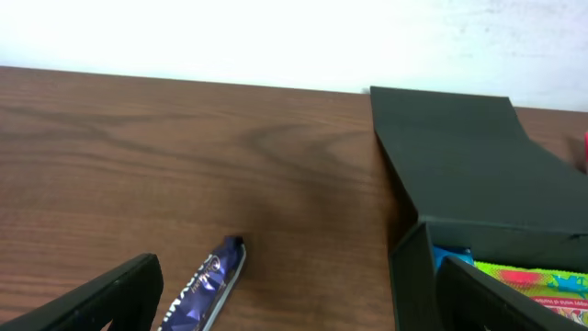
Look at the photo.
Filling the blank in 'the box lid is to the ___ of the Oreo packet at (195,308)', which word makes it false, right or left?

left

As the wrist camera sees it, which direction, right or left, takes the gripper away from contact with the Oreo packet at (195,308)?

right

Nudging the box lid so it sits nearer the image's vertical centre line means moving it which way, left or right?

left

If pixel rows were numbered from the bottom of the photo upward, which of the box lid or the Oreo packet at (195,308) would sit on a lower-numbered row?

the Oreo packet

